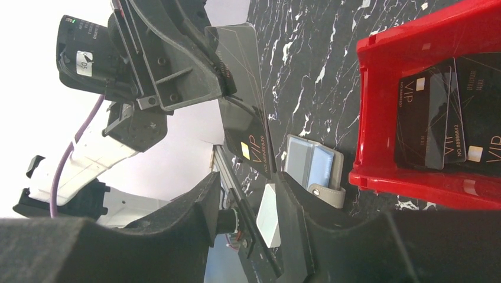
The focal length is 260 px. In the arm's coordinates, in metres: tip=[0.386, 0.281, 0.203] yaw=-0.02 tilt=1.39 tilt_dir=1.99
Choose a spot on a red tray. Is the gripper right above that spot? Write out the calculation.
Red tray: at (456, 32)
Where the gripper would land: (378, 180)
Gap right in the image ≈ 0.061 m
Gap up in the image ≈ 0.089 m
Image right, in the arm's axes = (cos(yaw), sin(yaw)) = (cos(-0.02), sin(-0.02)) = (1.000, -0.020)
Image up, in the arm's axes = (-sin(yaw), cos(yaw)) = (0.020, 1.000)
Move = gap right * image right + gap up * image up = 0.061 * (1.000, -0.020) + 0.089 * (0.020, 1.000) = (0.063, 0.088) m
New position = tip + move = (0.386, 0.281) + (0.063, 0.088) = (0.449, 0.369) m
Length of the move = sqrt(0.063^2 + 0.088^2) = 0.108 m
Lined up (within 0.02 m)? 0.108 >= 0.02, so no
